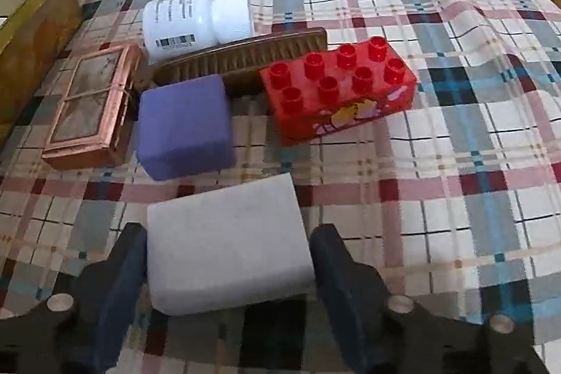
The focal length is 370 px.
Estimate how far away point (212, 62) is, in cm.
17.3
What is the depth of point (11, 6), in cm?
27.9
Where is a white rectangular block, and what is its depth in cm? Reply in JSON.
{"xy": [231, 246], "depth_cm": 10.8}
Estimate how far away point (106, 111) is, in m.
0.166
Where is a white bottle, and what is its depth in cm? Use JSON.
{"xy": [195, 21], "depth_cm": 17.5}
